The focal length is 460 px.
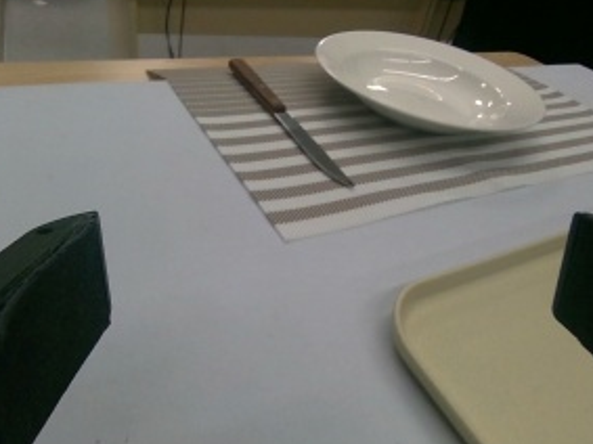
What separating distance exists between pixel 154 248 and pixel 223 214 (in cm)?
4.8

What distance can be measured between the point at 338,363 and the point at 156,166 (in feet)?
0.570

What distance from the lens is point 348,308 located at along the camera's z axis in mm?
230

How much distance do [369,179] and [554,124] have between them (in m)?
0.269

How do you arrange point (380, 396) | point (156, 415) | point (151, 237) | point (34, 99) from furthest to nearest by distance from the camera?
point (34, 99)
point (151, 237)
point (380, 396)
point (156, 415)

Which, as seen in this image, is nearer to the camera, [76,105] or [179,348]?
[179,348]

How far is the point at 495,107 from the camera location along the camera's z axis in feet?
1.385

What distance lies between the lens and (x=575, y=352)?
0.232m

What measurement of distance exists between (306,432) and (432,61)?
42.1 cm

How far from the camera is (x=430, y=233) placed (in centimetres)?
29.1

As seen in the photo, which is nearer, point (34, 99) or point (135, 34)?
point (34, 99)

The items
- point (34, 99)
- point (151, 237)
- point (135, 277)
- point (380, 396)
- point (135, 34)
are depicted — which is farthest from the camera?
point (135, 34)

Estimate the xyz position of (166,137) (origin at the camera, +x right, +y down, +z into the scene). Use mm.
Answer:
(-94, -61, 325)

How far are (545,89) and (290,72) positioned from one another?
0.326m

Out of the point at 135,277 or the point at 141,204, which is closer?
the point at 135,277

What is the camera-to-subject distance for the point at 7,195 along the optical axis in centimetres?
25.0

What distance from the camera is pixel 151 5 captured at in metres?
1.433

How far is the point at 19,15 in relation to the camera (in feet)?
7.485

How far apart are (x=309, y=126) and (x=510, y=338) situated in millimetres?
221

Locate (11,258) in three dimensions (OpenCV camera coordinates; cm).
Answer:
(-4.4, 0.6, 6.8)

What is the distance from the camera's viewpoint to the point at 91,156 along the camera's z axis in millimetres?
291

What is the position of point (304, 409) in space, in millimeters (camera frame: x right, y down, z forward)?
(3, 76, 184)

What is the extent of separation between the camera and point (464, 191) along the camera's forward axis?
33.9 centimetres
